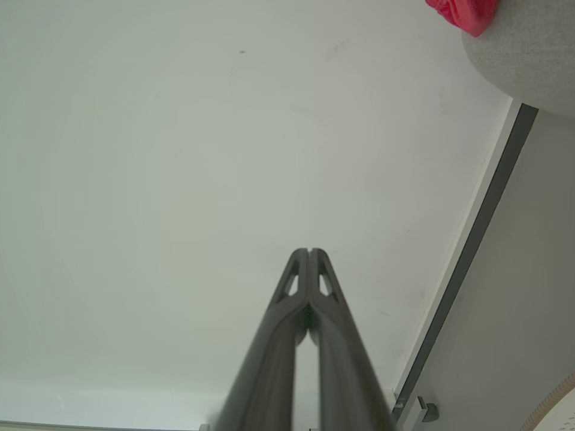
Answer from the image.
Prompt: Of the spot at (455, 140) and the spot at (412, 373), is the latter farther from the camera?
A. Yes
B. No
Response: A. Yes

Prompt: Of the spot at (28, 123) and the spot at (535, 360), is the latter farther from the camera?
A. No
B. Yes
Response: A. No

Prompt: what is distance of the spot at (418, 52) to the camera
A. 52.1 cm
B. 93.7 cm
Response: A. 52.1 cm

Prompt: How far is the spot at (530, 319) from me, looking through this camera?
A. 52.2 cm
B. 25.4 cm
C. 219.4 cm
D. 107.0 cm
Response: A. 52.2 cm

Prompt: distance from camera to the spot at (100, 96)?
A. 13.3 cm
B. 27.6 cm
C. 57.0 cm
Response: C. 57.0 cm

